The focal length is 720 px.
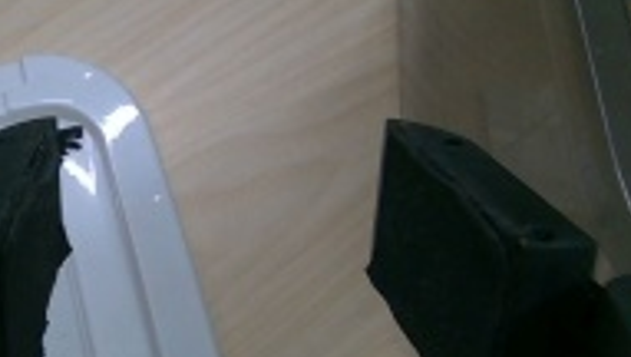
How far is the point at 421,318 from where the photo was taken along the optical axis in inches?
3.74

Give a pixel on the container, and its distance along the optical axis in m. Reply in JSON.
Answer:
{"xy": [602, 44], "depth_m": 0.109}

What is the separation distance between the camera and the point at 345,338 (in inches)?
8.87

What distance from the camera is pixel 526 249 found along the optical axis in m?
0.077

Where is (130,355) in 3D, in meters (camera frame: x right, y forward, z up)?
(-0.053, 0.201, -0.051)

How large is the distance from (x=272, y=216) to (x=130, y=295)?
55 millimetres

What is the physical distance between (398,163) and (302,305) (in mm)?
134

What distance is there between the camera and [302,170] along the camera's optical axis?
24.8 centimetres

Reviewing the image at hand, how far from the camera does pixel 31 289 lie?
0.263 ft

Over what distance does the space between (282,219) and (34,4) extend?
12.3 cm

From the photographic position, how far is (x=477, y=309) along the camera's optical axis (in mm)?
84

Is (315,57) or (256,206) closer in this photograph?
(256,206)

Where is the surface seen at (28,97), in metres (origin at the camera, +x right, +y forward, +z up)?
(-0.094, 0.222, 0.027)

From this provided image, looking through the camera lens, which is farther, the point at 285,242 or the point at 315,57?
the point at 315,57

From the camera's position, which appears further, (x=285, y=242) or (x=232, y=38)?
(x=232, y=38)

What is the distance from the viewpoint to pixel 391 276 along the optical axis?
0.102 meters

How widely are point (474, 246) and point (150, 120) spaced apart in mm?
177

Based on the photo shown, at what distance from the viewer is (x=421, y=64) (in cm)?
24.7
